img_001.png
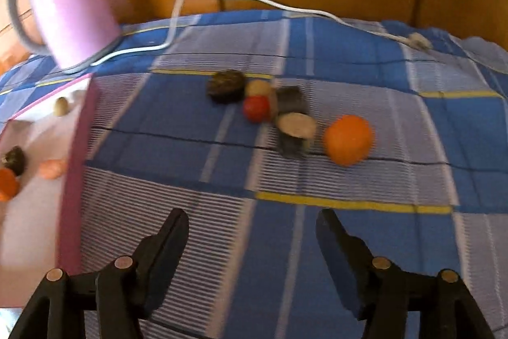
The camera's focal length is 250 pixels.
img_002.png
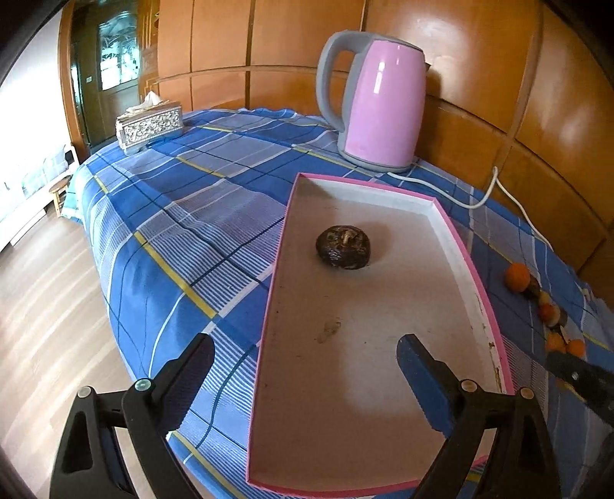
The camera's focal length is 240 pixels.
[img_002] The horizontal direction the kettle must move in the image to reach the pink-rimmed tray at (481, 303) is right.
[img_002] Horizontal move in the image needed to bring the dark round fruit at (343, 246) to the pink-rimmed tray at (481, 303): right.
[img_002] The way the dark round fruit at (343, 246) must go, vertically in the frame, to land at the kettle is up.
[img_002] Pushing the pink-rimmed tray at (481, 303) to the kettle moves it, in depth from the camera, farther
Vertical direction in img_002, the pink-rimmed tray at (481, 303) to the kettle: up.
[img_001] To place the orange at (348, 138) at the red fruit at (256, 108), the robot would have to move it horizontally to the left in the image.
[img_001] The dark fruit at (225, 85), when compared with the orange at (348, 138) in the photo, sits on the left.
